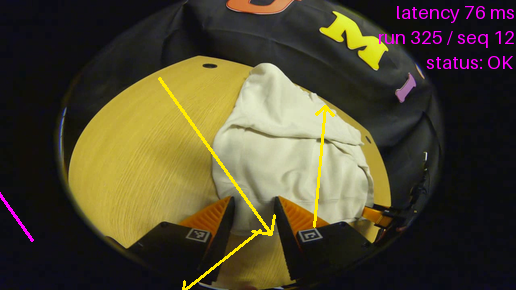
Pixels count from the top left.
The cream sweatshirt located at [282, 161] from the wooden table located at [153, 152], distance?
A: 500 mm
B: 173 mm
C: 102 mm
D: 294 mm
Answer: B
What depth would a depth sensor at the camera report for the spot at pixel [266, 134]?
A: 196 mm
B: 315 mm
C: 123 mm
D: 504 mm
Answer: A
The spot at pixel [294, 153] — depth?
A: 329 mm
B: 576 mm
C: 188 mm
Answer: C
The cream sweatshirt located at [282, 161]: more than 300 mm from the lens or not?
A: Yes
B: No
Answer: B
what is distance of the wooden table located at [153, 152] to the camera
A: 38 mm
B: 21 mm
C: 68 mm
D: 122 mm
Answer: D
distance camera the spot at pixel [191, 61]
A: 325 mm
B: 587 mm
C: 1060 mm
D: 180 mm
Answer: A
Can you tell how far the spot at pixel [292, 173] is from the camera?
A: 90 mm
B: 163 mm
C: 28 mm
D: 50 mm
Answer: B
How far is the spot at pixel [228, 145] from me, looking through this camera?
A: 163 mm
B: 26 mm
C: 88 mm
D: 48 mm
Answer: A
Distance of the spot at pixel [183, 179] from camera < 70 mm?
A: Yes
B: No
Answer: B
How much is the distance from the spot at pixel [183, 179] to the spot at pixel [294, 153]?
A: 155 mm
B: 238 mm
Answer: A
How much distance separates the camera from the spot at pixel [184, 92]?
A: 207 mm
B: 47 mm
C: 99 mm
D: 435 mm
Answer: A
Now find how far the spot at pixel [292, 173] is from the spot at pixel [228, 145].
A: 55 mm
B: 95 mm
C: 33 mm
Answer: B
